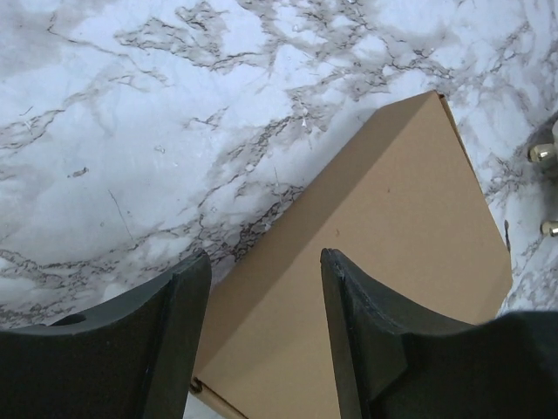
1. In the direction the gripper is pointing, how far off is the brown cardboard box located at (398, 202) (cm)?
The brown cardboard box: 7.6 cm.
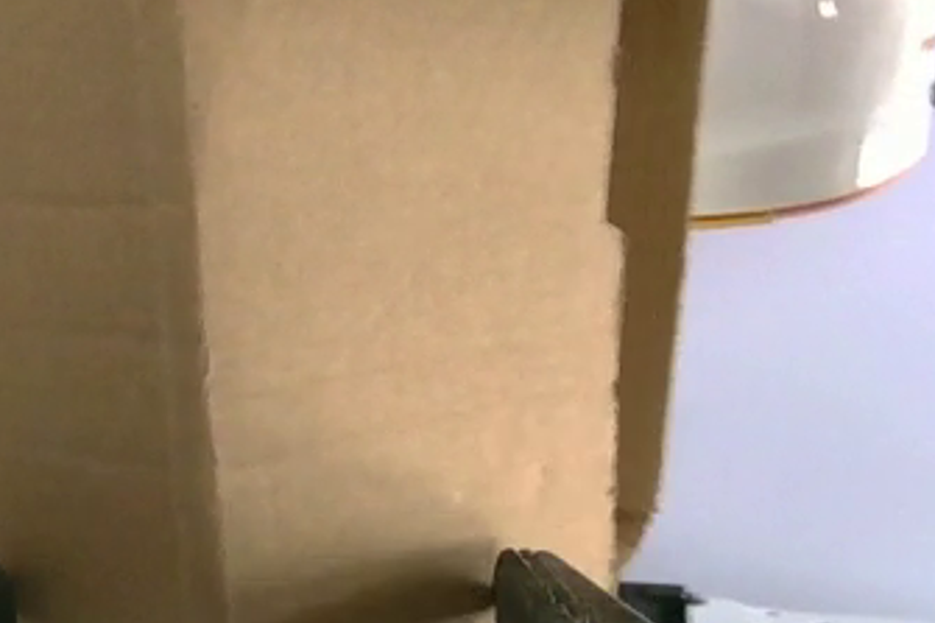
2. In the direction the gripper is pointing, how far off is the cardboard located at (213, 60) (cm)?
The cardboard located at (213, 60): 1.7 cm.
